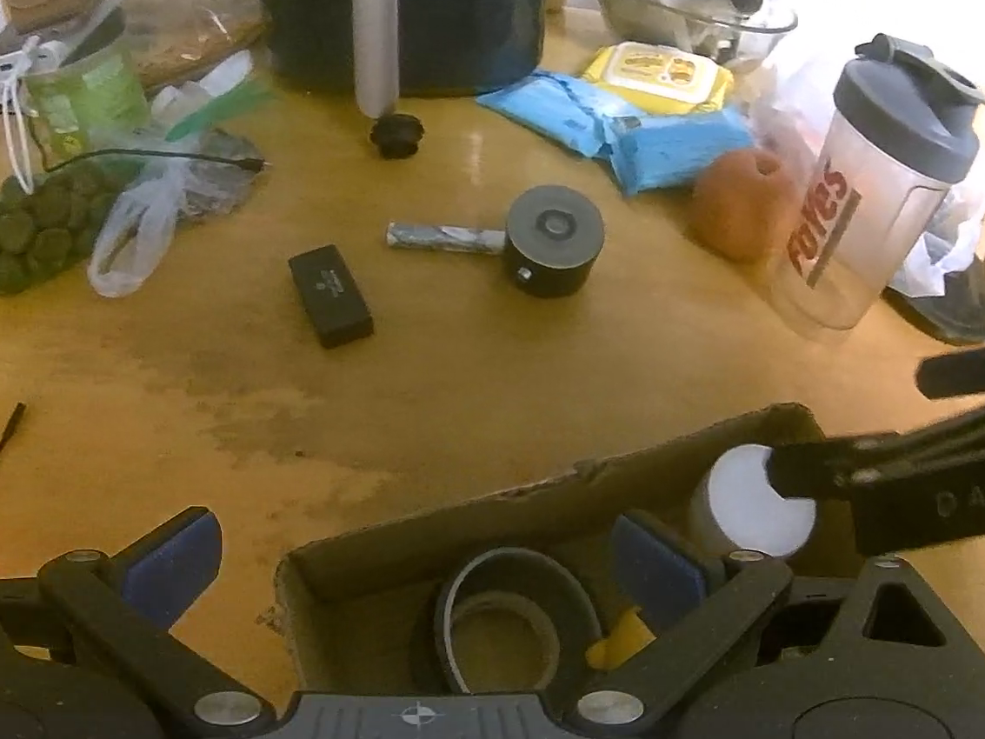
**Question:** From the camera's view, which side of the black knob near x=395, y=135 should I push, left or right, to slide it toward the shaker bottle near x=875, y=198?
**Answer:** Left

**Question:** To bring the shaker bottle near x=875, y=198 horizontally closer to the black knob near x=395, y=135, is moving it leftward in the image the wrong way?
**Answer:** No

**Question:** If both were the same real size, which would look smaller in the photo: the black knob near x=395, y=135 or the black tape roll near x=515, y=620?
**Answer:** The black knob

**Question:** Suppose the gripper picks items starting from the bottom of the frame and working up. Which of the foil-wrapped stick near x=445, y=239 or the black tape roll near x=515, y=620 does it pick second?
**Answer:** The foil-wrapped stick

